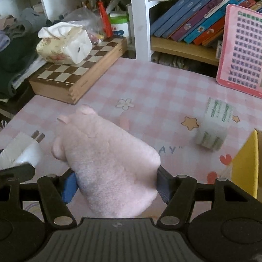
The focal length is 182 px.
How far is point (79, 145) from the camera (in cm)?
11.8
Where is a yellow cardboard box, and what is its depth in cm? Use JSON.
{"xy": [243, 164], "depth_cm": 17.2}
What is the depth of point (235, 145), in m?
0.286
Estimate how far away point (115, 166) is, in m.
0.113
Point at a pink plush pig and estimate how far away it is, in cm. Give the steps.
Position in the image: (107, 160)
Edge pixels: (77, 183), (141, 140)
Span in pixels = sqrt((141 - 77)**2 + (183 - 140)**2) = 77 px
True span ~ 5.3 cm
Depth = focal length * true span / span in pixels = 182 * 5.3 / 77 = 12.5 cm
